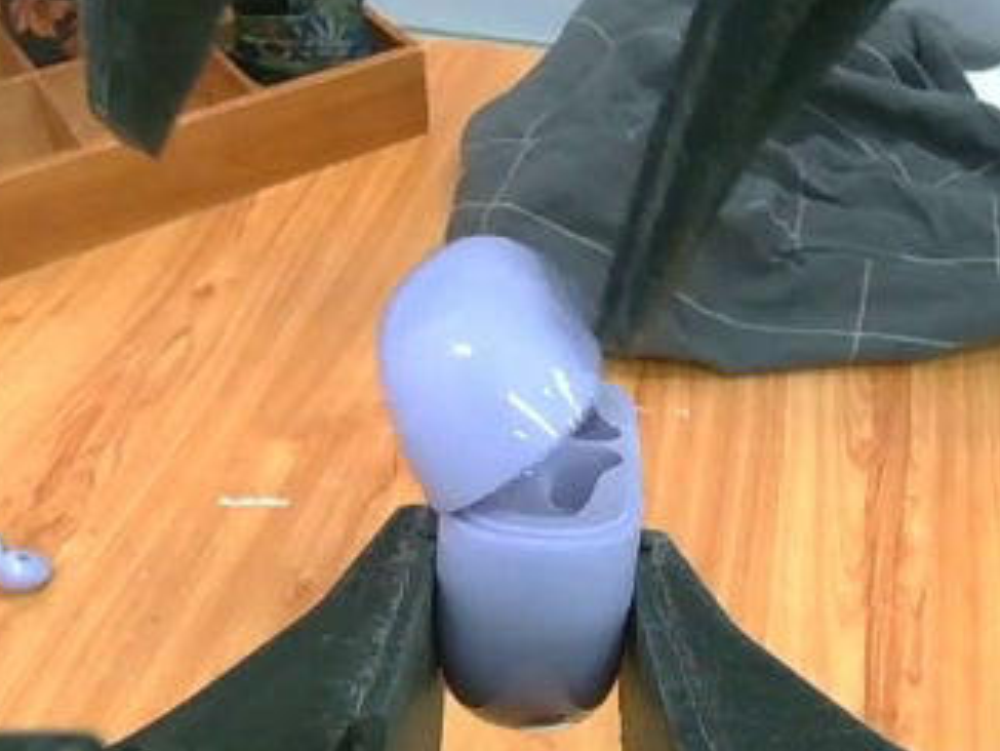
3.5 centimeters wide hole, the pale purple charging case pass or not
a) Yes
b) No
a)
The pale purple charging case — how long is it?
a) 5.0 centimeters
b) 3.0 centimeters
a)
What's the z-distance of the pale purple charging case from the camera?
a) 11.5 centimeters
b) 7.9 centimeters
a)
